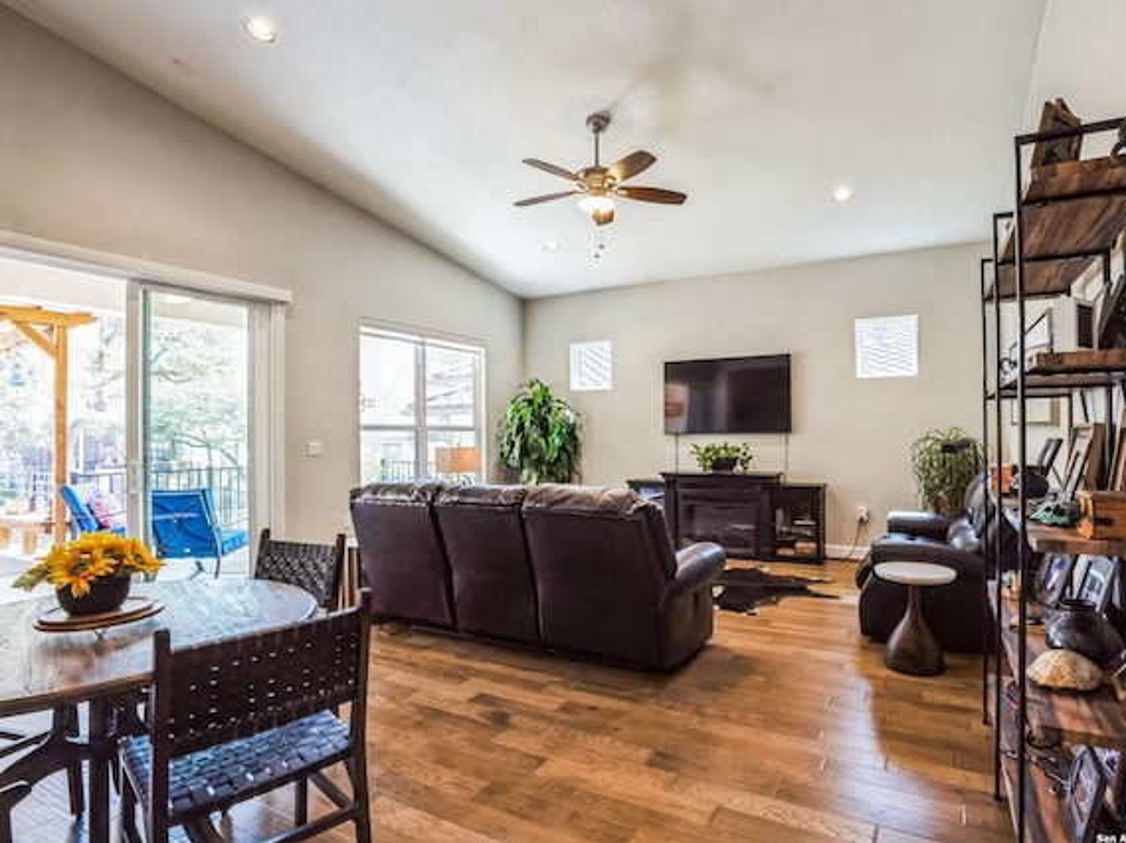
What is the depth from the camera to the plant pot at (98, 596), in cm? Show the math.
Opposite edges: (58, 604), (131, 585)
Physical size parallel to the image plane ~ 21.5 cm
Size in pixels = sqrt((131 - 58)**2 + (604 - 585)**2) = 75 px
Focal length ~ 620 px
Distance from the camera = focal length * physical size / size in pixels = 620 * 21.5 / 75 = 177.7 cm
